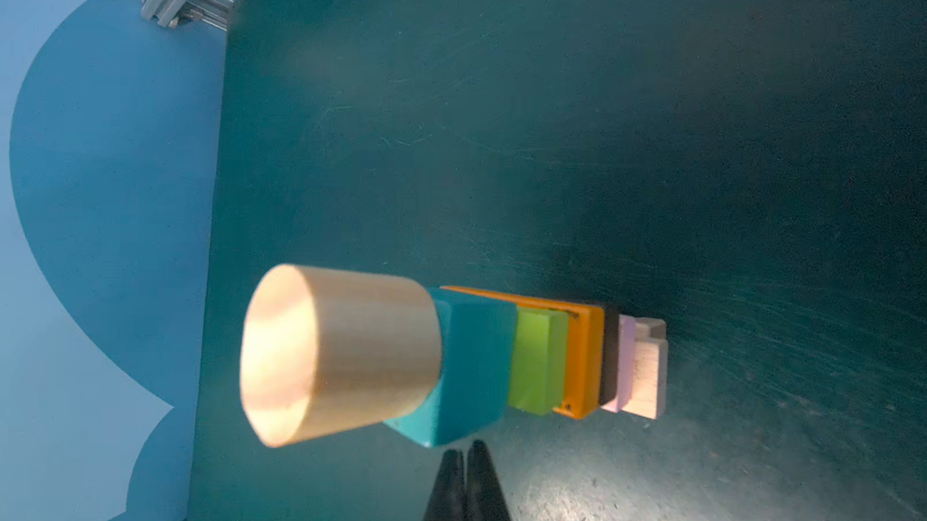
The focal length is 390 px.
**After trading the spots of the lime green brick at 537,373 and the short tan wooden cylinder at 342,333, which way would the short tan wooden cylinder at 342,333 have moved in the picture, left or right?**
right

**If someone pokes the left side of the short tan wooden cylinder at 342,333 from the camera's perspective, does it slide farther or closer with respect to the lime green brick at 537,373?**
closer

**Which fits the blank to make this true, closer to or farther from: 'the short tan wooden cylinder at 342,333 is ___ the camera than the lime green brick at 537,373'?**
closer to

